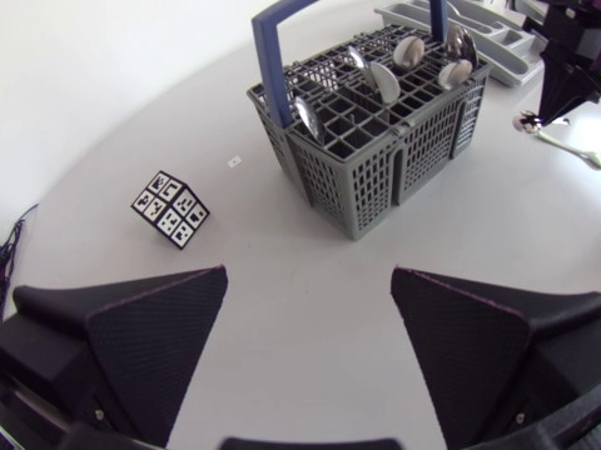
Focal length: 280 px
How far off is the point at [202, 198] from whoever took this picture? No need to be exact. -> 36 centimeters
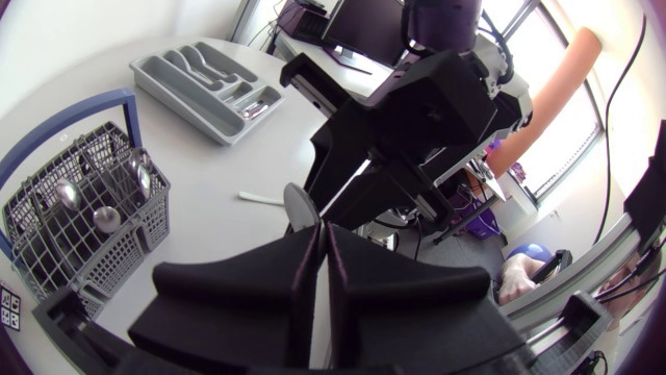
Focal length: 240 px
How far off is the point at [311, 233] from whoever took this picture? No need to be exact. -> 9 centimeters
